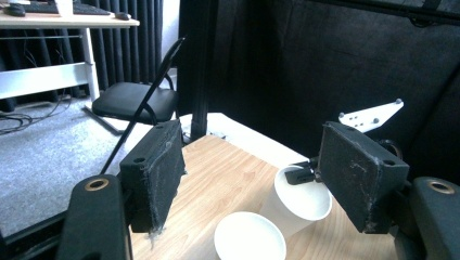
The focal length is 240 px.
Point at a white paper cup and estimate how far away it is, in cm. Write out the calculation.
Position in the image: (247, 236)
Edge pixels: (215, 235), (281, 235)
Apparent span = 281 - 215 = 66 px
True span ≈ 8.5 cm
Distance = focal length × true span / apparent span = 240 × 8.5 / 66 = 30.9 cm
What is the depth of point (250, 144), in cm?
174.7
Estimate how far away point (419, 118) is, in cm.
102.0
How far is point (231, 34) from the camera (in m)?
1.456
